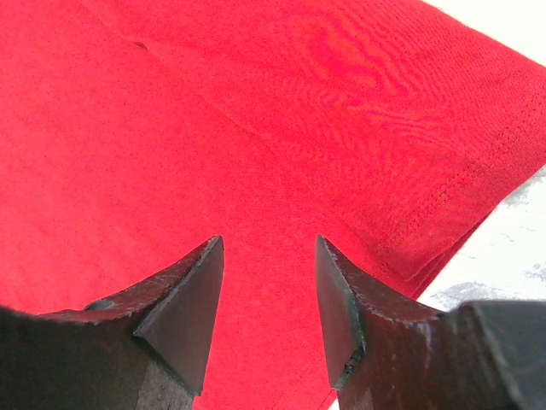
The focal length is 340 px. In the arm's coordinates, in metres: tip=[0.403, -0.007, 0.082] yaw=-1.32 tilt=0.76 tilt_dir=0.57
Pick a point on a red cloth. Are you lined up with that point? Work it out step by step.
Red cloth: at (372, 124)
Spot straight below the gripper: (303, 216)
Gap right in the image ≈ 0.040 m
Gap up in the image ≈ 0.056 m
Image right, in the arm's axes = (cos(yaw), sin(yaw)) = (cos(-1.32), sin(-1.32)) = (0.248, -0.969)
Image up, in the arm's axes = (-sin(yaw), cos(yaw)) = (0.969, 0.248)
Move = gap right · image right + gap up · image up = 0.040 · (0.248, -0.969) + 0.056 · (0.969, 0.248) = (0.064, -0.025) m
Goal = tip + move = (0.403, -0.007) + (0.064, -0.025) = (0.467, -0.032) m
Length of the move = √(0.064² + (-0.025)²) = 0.069 m
Lined up (within 0.02 m)? 0.069 ≥ 0.02, so no
